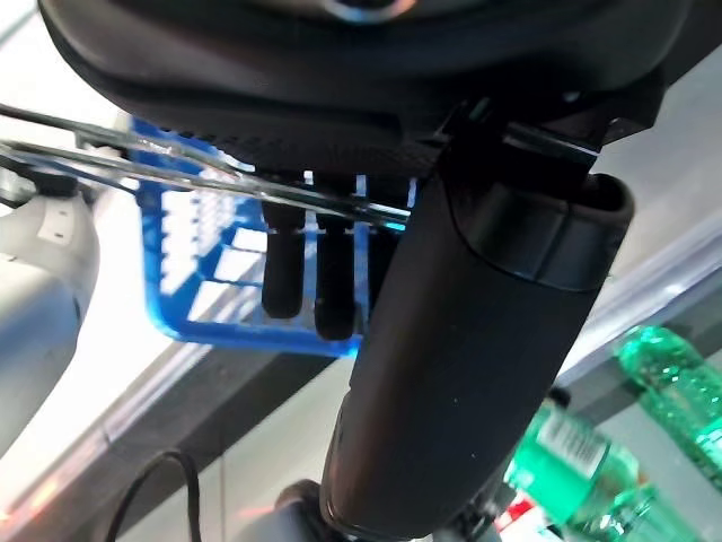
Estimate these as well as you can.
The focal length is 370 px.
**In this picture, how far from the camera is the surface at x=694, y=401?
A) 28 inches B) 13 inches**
B) 13 inches

